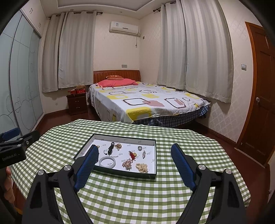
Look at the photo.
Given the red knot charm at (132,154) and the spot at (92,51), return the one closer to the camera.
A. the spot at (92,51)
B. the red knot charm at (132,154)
B
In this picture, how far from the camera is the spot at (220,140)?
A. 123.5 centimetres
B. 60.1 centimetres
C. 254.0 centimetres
A
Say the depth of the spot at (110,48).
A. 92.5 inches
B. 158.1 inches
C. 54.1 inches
A
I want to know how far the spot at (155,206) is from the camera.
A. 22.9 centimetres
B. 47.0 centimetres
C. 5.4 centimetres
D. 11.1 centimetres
A
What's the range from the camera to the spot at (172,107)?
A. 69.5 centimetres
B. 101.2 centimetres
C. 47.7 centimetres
B
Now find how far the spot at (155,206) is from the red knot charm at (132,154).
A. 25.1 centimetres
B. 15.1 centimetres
A
